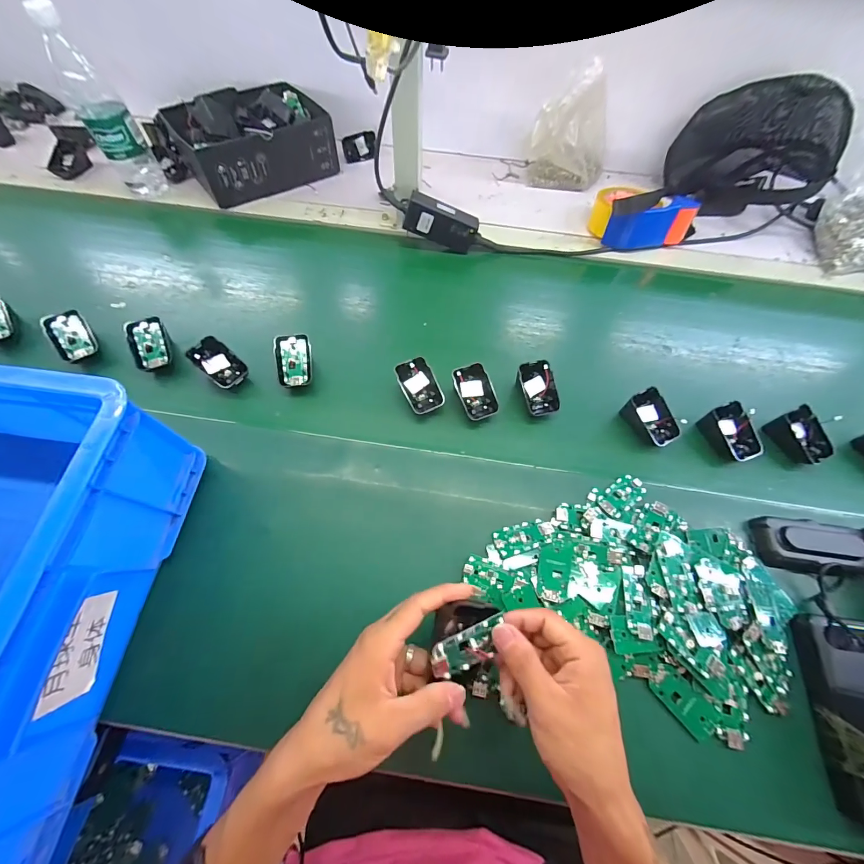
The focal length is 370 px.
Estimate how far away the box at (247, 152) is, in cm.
66.4
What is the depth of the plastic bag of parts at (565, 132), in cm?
65.0
